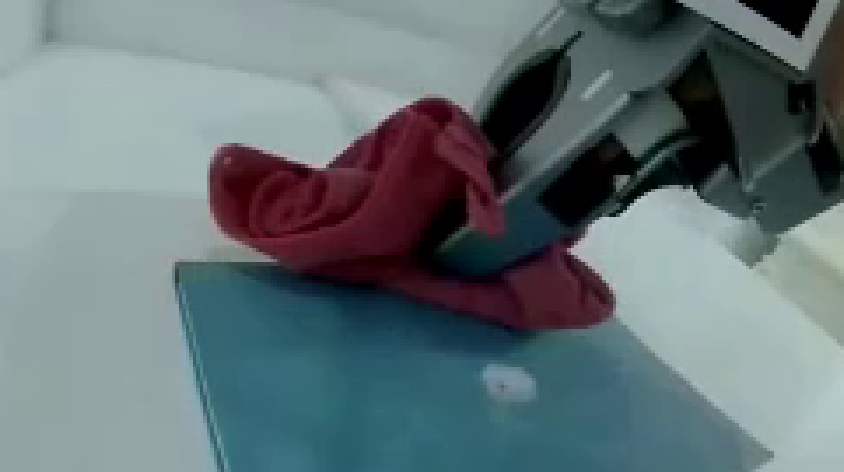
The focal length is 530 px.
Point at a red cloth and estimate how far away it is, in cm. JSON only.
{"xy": [351, 222], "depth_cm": 18.2}
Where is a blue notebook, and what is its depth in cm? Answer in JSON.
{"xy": [365, 421], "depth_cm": 15.0}
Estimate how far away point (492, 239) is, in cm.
18.2
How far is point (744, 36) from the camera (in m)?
0.107
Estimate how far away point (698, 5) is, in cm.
10.4
